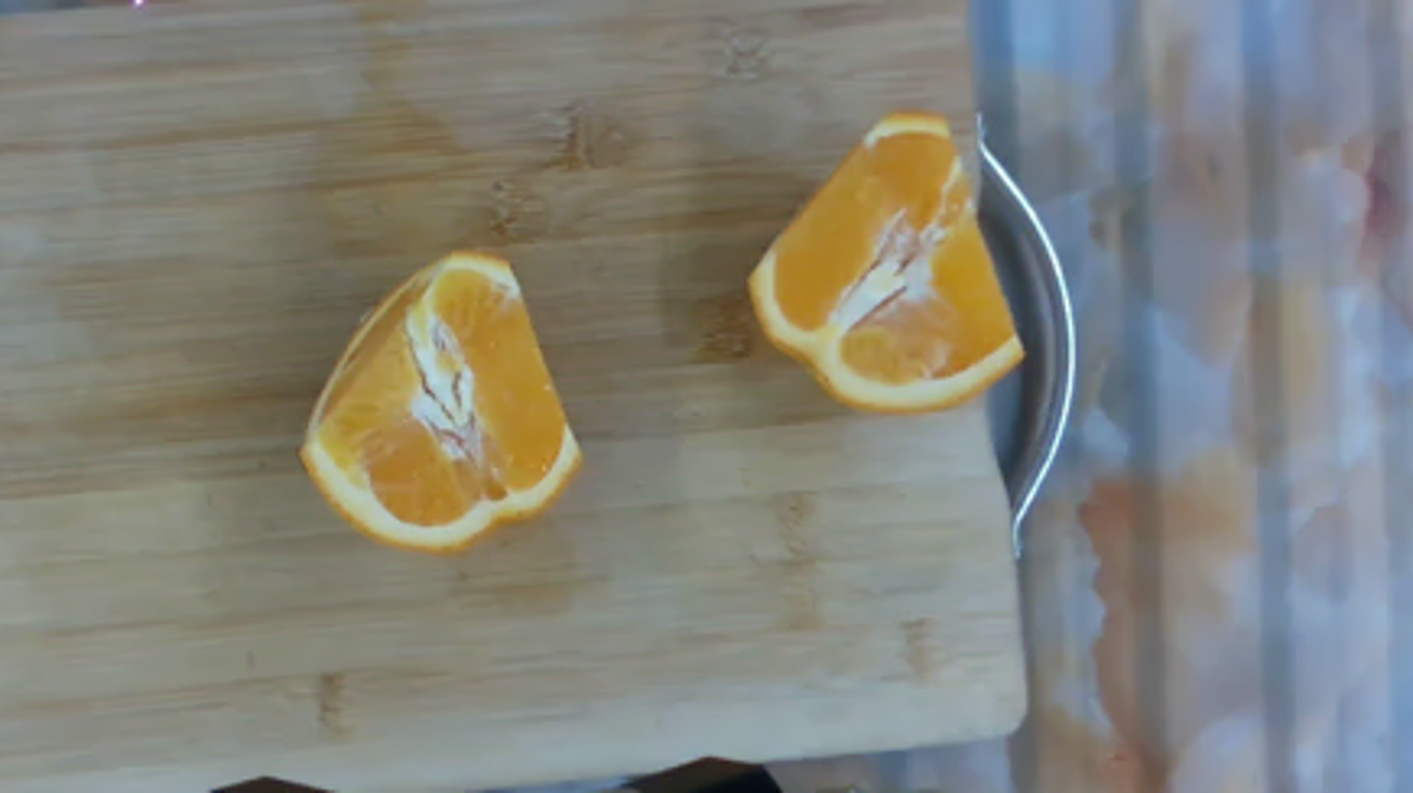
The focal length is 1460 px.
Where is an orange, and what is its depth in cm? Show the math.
Location: (436, 440)
Opposite edges: (310, 467), (544, 361)
Apparent size = sqrt((544 - 310)**2 + (467 - 361)**2) = 257 px
Real size ~ 6.9 cm
Distance from the camera = focal length * real size / apparent size = 1460 * 6.9 / 257 = 39.2 cm
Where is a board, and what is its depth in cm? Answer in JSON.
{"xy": [141, 186], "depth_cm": 42.7}
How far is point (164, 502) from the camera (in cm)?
42.8
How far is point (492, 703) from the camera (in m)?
0.430
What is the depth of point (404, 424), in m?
0.390
